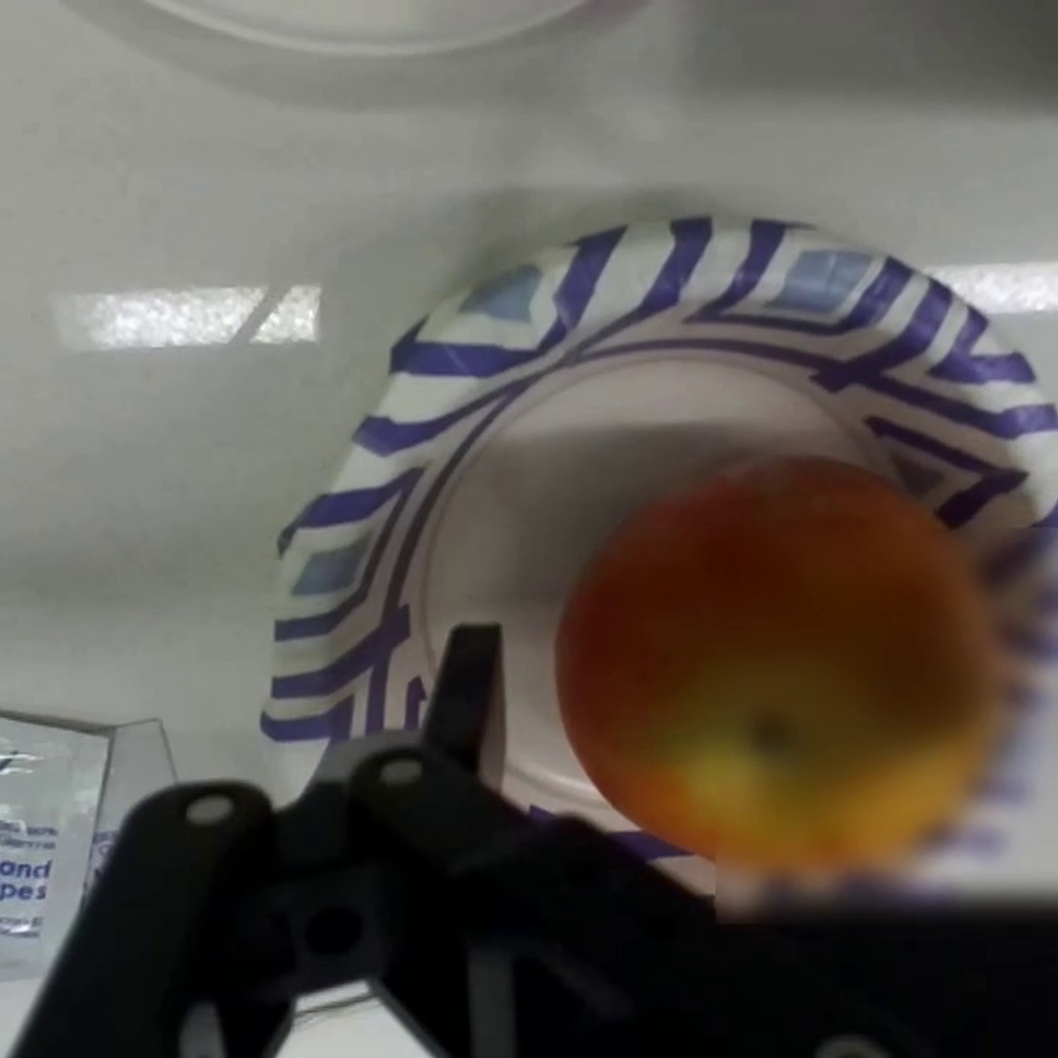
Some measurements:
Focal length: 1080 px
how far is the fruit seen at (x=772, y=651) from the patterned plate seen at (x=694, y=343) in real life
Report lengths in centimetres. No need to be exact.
6 centimetres
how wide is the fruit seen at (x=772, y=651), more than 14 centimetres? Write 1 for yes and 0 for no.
0
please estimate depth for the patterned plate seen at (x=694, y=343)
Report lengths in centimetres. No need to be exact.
19 centimetres
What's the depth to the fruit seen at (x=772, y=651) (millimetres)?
163 millimetres
